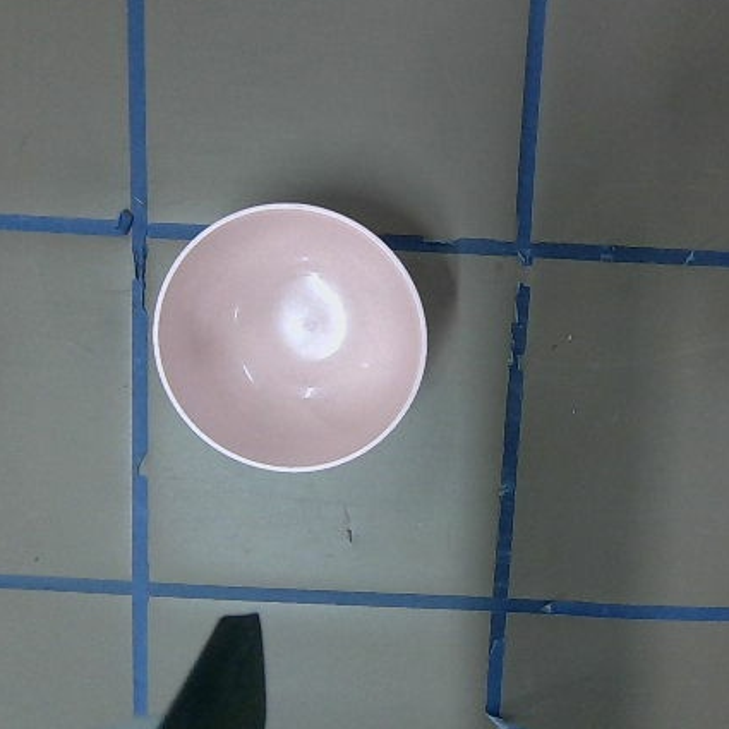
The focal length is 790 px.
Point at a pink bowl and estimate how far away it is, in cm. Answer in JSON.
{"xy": [290, 326], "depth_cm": 49.6}
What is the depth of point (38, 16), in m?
0.475
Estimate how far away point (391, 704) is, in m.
0.545
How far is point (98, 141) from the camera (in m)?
0.487
